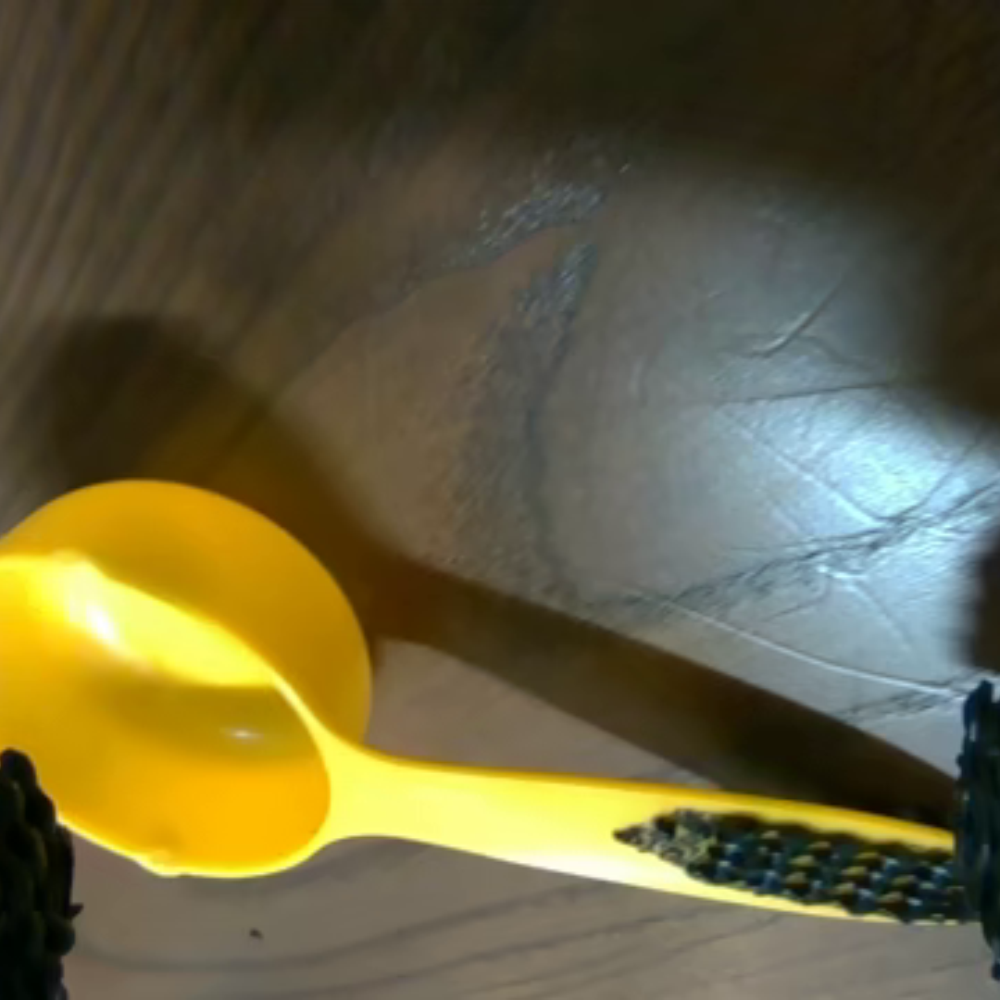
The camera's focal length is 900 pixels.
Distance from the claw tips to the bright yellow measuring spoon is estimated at 72 millimetres.
